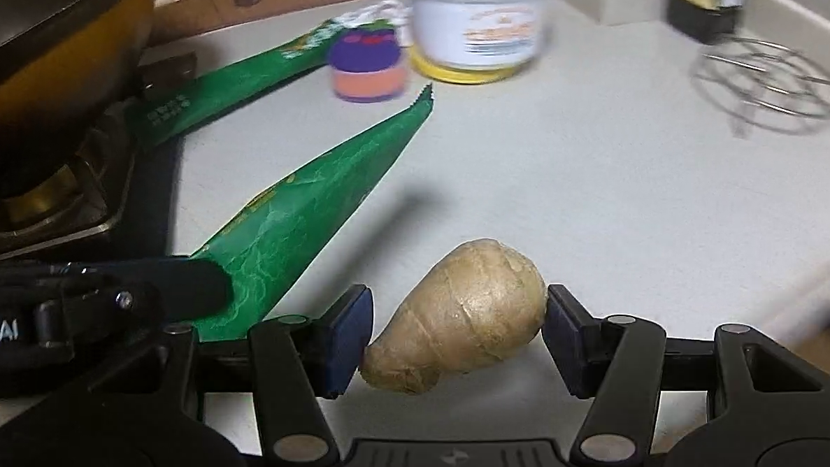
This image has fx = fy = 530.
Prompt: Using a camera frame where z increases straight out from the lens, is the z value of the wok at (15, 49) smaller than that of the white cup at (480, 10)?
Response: yes

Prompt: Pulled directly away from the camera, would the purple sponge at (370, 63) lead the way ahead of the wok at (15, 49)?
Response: yes

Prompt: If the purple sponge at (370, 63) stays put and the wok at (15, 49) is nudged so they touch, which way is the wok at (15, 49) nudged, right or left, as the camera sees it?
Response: right

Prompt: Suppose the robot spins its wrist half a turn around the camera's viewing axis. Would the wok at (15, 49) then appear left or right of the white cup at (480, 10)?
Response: right

